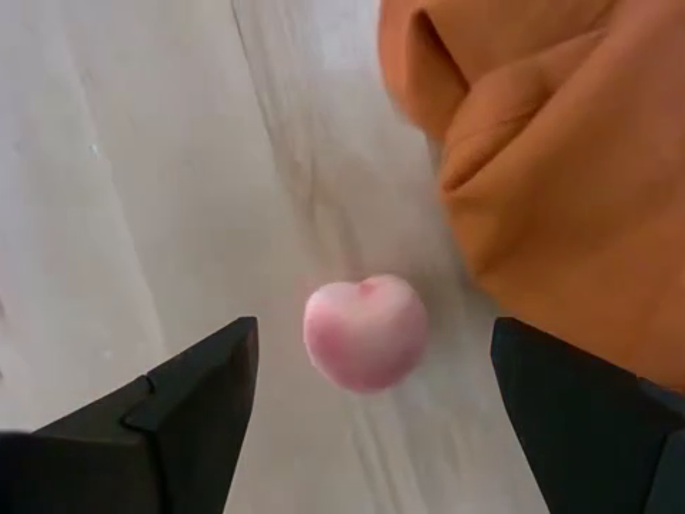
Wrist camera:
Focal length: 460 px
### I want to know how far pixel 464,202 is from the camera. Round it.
0.12m

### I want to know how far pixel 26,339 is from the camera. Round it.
0.14m

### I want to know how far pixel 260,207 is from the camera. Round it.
0.14m

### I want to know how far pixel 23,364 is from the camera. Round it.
0.14m

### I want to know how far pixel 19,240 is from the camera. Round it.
0.14m

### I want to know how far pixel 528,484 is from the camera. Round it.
0.15m

